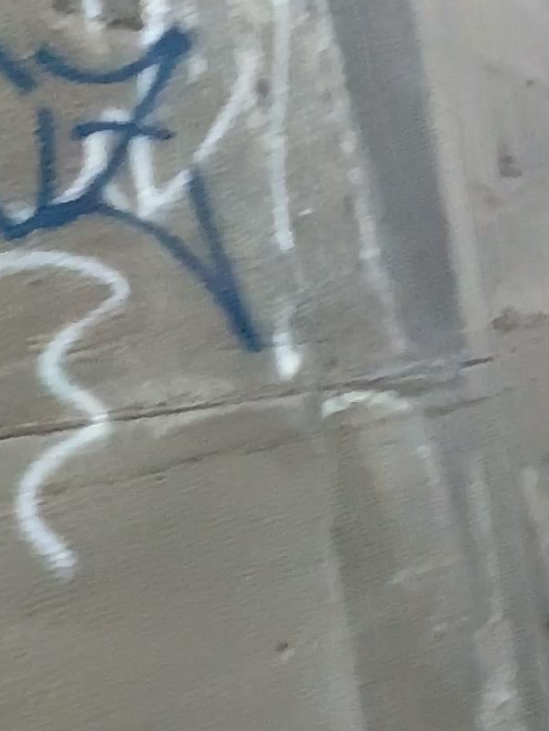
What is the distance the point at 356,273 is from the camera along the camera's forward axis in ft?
7.49

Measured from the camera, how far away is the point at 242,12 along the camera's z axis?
6.91 feet

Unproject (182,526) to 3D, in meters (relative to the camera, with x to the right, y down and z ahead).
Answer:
(-0.12, 0.20, 1.79)

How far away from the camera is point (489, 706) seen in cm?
251

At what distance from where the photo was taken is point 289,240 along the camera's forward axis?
6.92 ft

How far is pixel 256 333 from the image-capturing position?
1.99m

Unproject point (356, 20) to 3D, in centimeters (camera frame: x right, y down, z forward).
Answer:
(14, -59, 243)

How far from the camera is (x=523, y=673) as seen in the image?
8.46 feet

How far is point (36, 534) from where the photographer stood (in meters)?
1.55

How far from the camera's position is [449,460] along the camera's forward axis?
8.23 feet

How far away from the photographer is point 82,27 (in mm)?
1805

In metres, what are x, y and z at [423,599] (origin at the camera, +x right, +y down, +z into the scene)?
(0.24, 0.38, 2.28)
